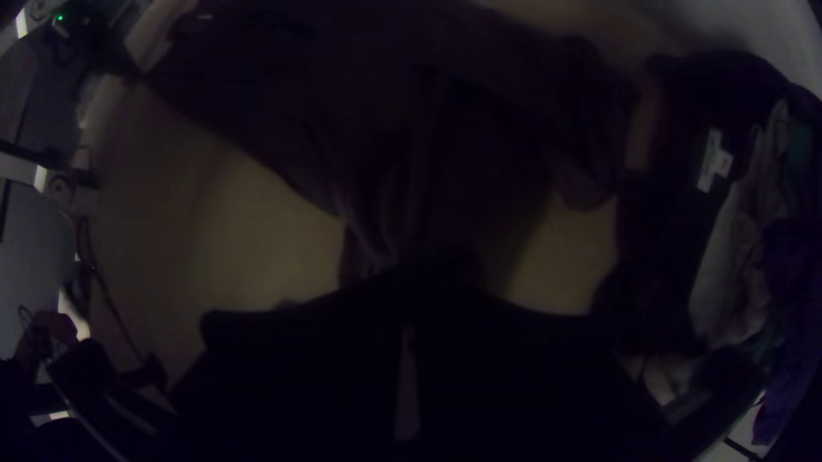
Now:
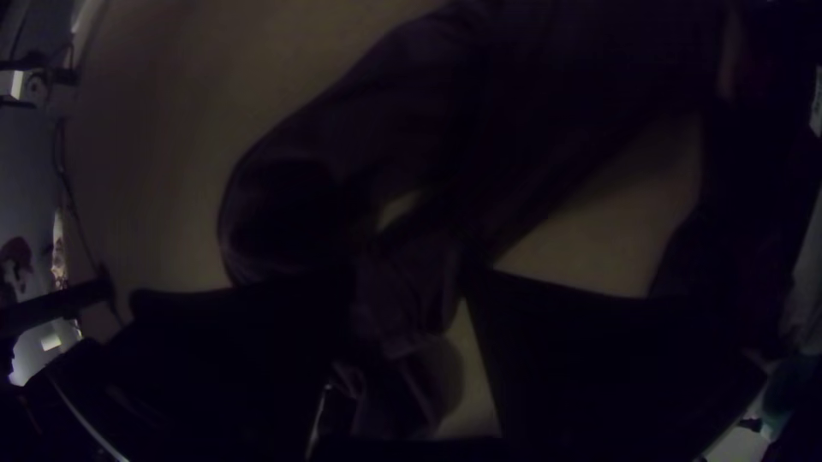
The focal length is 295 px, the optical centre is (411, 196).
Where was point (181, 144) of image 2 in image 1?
[240, 269]
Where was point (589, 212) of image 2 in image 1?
[526, 290]
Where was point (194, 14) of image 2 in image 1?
[227, 161]
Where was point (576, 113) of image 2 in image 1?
[503, 240]
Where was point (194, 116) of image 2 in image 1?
[249, 249]
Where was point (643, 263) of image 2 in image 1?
[575, 313]
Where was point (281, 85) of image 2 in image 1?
[317, 232]
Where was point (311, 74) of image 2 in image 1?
[337, 225]
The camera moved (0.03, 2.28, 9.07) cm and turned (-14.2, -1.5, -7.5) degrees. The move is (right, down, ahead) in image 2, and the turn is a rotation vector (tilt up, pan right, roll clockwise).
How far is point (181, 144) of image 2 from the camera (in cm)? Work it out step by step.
Match in image 1: (240, 269)
Lens distortion: too large to triangulate
Depth by eye ~ 15.2 cm
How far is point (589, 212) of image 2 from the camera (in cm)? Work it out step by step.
Match in image 1: (526, 290)
Lens distortion: too large to triangulate
Depth by eye ~ 12.3 cm
